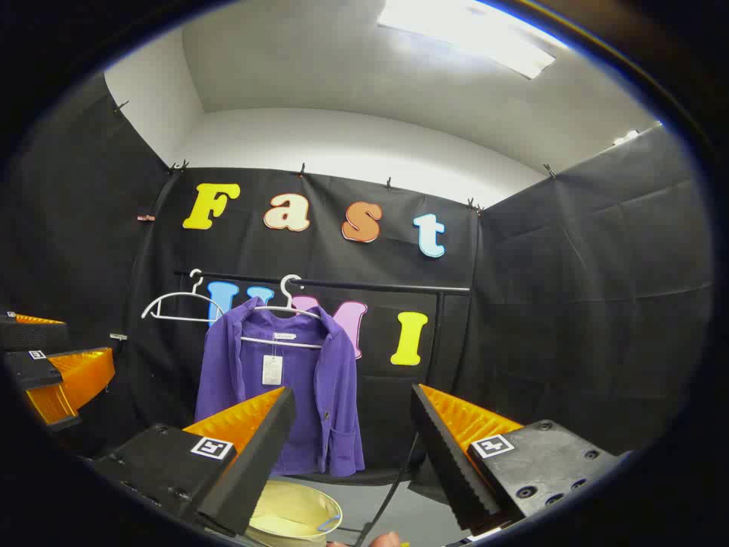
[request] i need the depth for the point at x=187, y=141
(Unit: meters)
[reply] 1.336 meters
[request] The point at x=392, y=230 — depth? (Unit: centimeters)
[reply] 124.7 centimeters
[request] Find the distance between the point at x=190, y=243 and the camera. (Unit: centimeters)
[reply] 94.6 centimeters
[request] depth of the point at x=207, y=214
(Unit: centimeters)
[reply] 99.9 centimeters
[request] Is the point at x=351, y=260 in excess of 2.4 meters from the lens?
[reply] Nope
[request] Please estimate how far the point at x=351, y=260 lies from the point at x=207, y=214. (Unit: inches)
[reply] 30.9 inches
